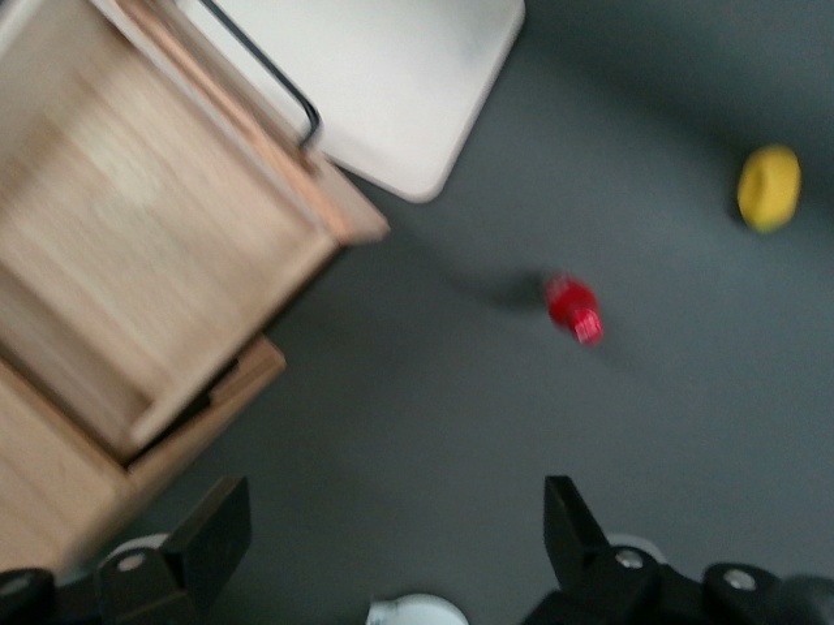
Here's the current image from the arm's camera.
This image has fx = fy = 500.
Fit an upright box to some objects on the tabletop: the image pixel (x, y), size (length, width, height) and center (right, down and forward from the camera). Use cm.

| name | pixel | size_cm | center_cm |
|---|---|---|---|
| red bottle | [572, 306] | [4.6, 3.9, 18.8] | [16.6, -1.4, 55.4] |
| yellow cylinder | [769, 184] | [9.9, 5.6, 4.5] | [40.6, -14.4, 57.5] |

